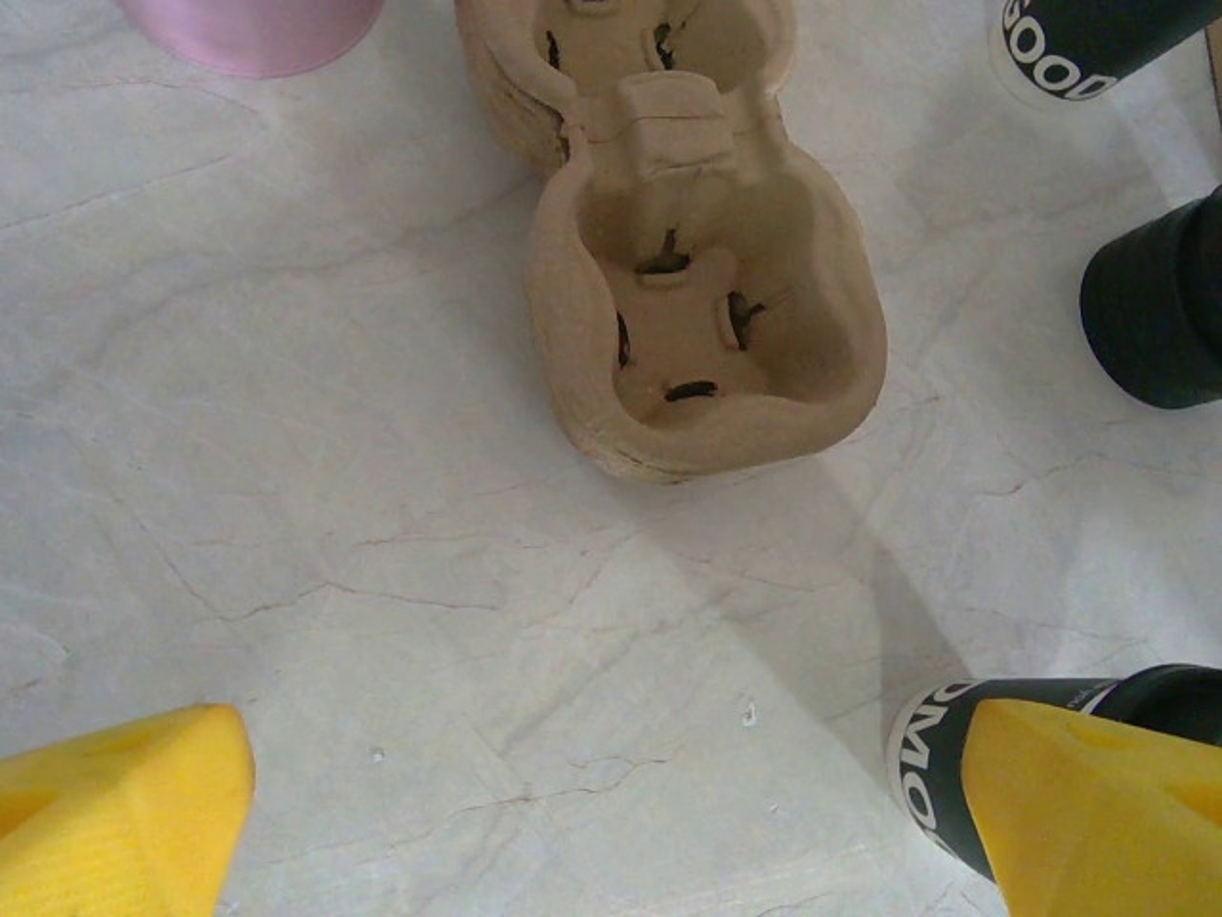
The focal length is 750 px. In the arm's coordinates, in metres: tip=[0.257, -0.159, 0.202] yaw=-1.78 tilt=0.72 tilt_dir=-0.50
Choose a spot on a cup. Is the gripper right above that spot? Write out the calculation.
Cup: pixel (256, 39)
Going straight down, the gripper lands at: (478, 675)
Offset right in the picture ≈ -0.089 m
Offset up in the picture ≈ 0.226 m
Picture right, in the arm's axes = (cos(yaw), sin(yaw)) = (cos(-1.78), sin(-1.78)) = (-0.208, -0.978)
Picture up, in the arm's axes = (-sin(yaw), cos(yaw)) = (0.978, -0.208)
Move = offset right × picture right + offset up × picture up = -0.089 × (-0.208, -0.978) + 0.226 × (0.978, -0.208) = (0.240, 0.040) m
Target = tip + move = (0.257, -0.159) + (0.240, 0.040) = (0.497, -0.119) m
Distance to move = √(0.240² + 0.040²) = 0.243 m
Lined up (within 0.02 m)? 0.243 ≥ 0.02, so no
